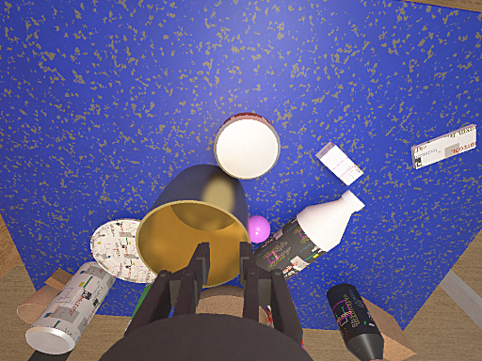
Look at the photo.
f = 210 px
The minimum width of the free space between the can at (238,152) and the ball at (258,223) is 7.2 centimeters.
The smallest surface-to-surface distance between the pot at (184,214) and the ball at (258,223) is 0.5 centimeters.
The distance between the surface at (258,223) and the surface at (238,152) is 11.7 centimeters.
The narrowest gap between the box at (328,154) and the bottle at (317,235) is 0.5 centimeters.
